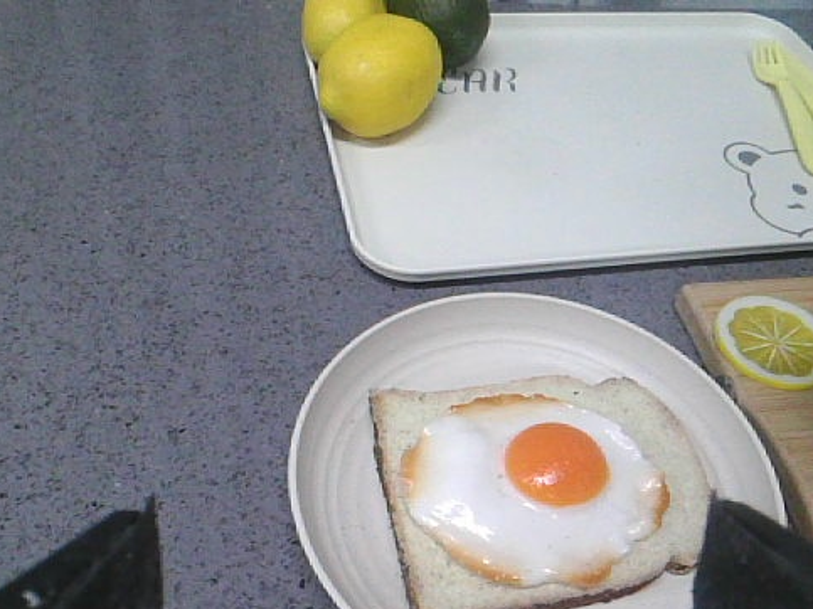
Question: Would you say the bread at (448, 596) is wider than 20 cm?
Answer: no

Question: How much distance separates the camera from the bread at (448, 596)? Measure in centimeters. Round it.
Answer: 30 cm.

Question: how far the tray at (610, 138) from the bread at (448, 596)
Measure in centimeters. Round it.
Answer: Close to 35 cm.

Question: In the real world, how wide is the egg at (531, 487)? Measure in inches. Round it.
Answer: It's about 4 in across.

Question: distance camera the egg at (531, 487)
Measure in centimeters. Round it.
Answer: I'd say 32 cm.

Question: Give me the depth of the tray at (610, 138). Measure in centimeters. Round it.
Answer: 54 cm.

